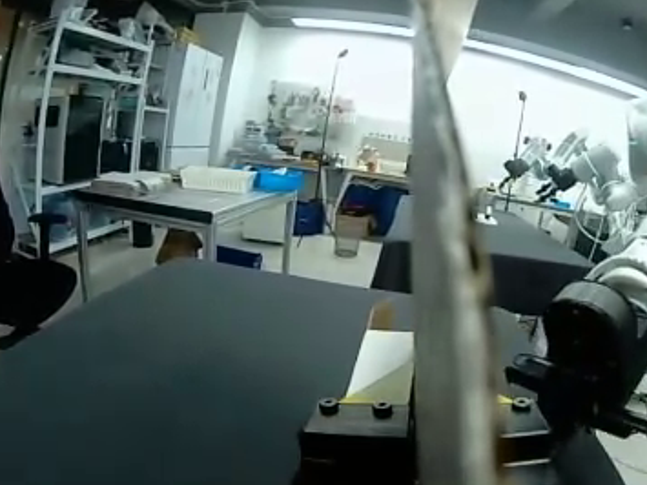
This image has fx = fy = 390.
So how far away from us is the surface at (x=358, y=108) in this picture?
4.51 m

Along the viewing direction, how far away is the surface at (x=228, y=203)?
1.51 m

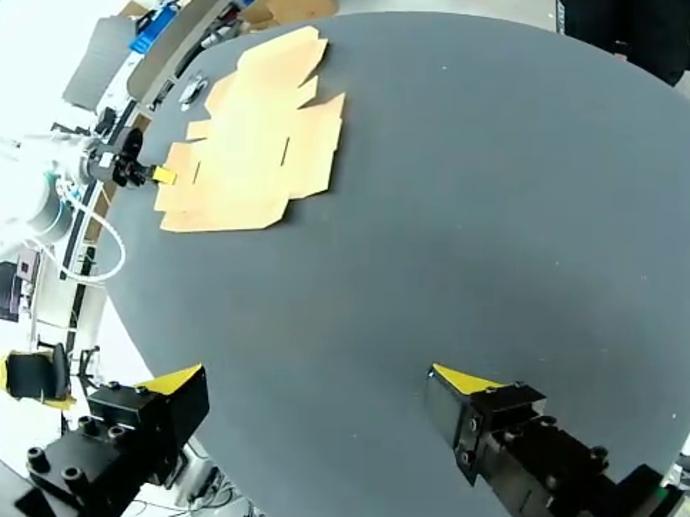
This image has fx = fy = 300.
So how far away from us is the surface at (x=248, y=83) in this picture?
0.46 m

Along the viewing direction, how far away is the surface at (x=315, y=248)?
0.31 m

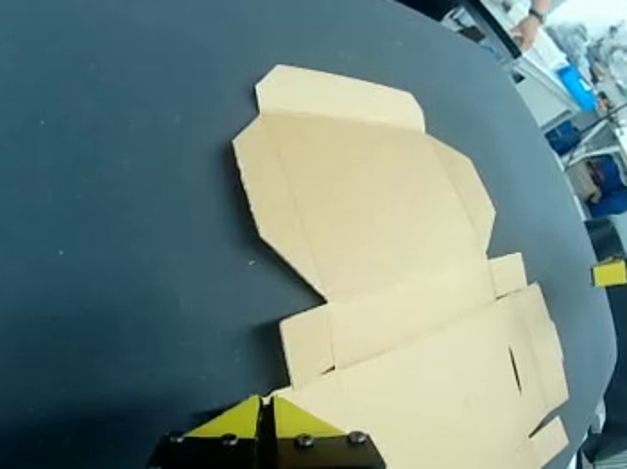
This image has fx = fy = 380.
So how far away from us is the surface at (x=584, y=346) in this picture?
0.43 m

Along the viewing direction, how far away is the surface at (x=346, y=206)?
0.26 m

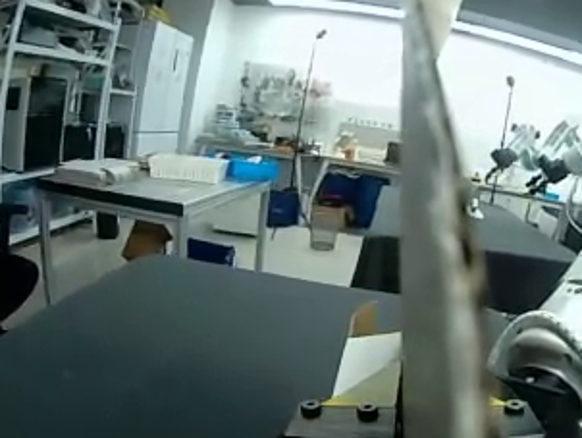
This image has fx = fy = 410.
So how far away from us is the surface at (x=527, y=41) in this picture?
3.81 m

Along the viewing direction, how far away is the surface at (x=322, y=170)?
4.30 m

